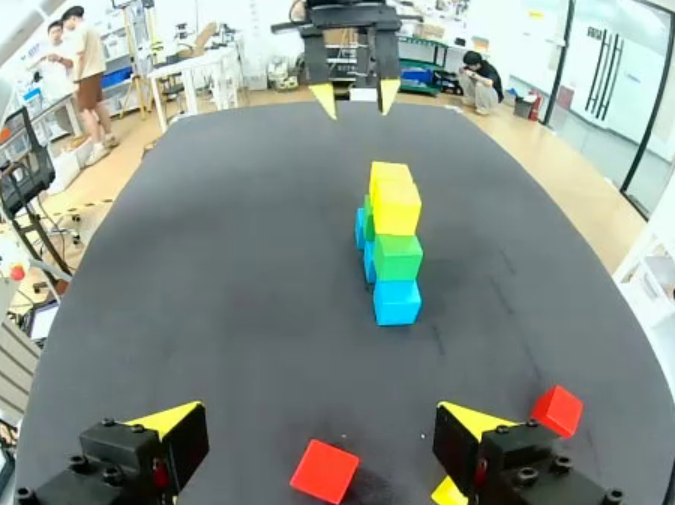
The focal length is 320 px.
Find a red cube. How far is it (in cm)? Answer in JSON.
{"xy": [324, 472], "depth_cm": 15.6}
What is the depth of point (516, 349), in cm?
23.9
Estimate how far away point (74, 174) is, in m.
2.07
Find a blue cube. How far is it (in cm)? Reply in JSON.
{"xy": [398, 300], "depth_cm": 23.5}
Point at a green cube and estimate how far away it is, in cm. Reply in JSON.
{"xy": [398, 253], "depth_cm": 22.3}
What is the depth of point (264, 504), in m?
0.17
